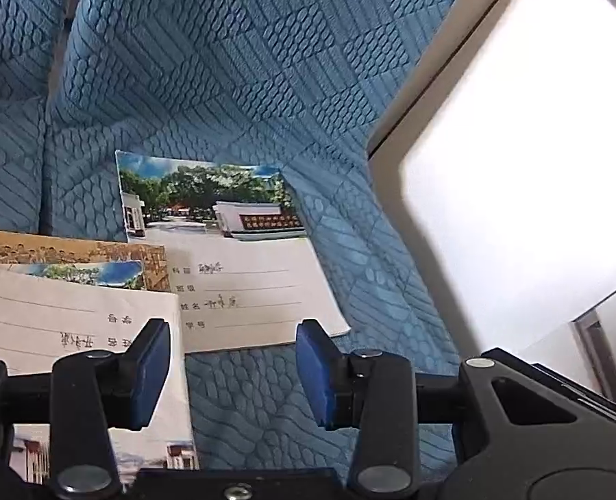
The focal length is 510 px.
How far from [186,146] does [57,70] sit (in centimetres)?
14.7

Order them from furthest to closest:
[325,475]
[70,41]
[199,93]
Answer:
1. [199,93]
2. [70,41]
3. [325,475]

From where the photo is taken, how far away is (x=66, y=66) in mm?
388

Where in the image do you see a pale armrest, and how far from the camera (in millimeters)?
(583, 118), 475 millimeters

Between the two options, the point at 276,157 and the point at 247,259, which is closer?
the point at 247,259

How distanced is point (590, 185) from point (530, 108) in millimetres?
119

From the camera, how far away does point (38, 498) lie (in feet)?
0.175

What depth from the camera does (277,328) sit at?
0.411 m

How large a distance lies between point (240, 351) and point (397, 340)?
16.5 cm

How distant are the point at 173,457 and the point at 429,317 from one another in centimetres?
32.7

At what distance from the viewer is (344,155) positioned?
0.594 metres

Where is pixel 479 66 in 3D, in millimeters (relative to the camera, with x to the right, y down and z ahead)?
(221, -223, 591)

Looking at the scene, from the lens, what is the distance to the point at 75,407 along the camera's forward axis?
0.076 meters

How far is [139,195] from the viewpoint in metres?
0.419

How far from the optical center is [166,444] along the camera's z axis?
0.891ft

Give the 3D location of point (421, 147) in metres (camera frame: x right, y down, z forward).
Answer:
(0.156, -0.136, 0.679)

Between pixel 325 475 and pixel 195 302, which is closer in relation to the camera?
pixel 325 475

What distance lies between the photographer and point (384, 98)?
562mm
